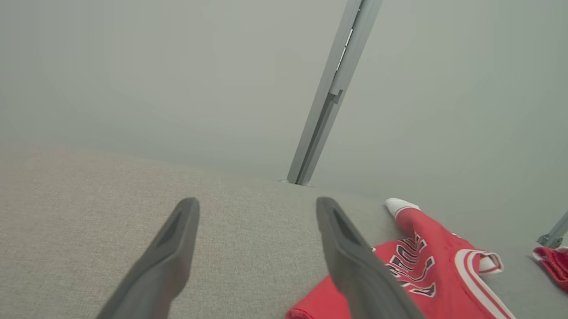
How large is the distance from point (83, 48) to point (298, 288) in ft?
2.079

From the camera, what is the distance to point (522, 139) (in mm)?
868

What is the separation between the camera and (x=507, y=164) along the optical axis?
2.939 feet

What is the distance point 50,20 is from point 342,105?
648 mm

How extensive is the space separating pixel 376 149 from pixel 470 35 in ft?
1.112

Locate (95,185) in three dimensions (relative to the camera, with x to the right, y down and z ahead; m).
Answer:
(-0.215, 0.029, 0.317)

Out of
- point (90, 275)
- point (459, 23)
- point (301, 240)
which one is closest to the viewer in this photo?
point (90, 275)

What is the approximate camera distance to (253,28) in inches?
25.12

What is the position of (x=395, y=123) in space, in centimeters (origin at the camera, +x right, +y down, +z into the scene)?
(28.9, -9.2, 80.0)

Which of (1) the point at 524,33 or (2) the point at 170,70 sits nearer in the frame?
(2) the point at 170,70

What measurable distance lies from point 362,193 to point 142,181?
2.171 feet

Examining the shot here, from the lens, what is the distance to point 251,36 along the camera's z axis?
2.113 ft

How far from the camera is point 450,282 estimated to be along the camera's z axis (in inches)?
10.43

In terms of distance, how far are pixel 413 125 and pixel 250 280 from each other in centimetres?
69.8

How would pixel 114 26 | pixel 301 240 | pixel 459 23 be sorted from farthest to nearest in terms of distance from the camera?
pixel 459 23, pixel 114 26, pixel 301 240

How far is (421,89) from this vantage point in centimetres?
77.3

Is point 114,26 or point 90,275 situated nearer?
point 90,275

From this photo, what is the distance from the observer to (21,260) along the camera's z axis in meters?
0.199

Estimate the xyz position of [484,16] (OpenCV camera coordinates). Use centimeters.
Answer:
(46.3, -33.0, 72.4)

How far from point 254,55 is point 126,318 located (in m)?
0.657

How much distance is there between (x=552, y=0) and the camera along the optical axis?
0.729m

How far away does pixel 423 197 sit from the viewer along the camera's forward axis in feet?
2.982

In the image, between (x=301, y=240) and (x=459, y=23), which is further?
(x=459, y=23)
